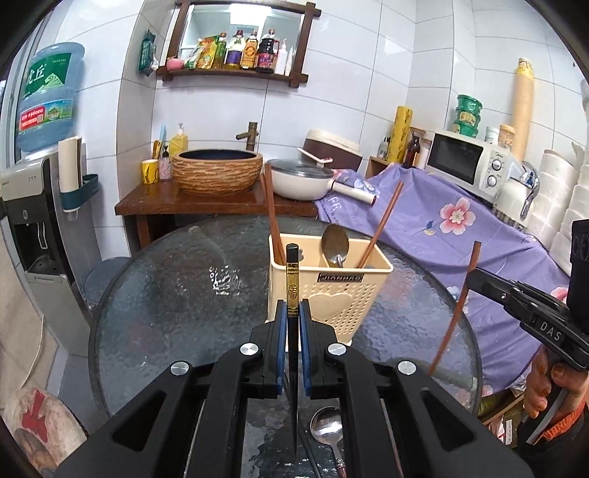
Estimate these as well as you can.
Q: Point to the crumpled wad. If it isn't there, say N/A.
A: N/A
Q: What is the distance between the spot at pixel (311, 243) and the spot at pixel (311, 159), measured point to point? Measure in centimeters.
A: 82.5 centimeters
Q: Say the depth of the spot at pixel (301, 81). Measure in centimeters.
A: 94.0 centimeters
Q: Point to the woven basin. If it isn't there, say N/A.
A: (217, 171)
Q: From this vantage point, how far off is the metal spoon at (334, 245)? Measure in centimeters. If it isn't there, say N/A.
A: 29.4 centimeters
Q: Find a microwave. Give the pixel, then the depth in centimeters. If it isn't there, say N/A.
A: (468, 165), 73.5 centimeters
Q: Depth-wise, which is further back, the spot at pixel (145, 196) or the black chopstick? If it isn't there, say N/A.
A: The spot at pixel (145, 196)
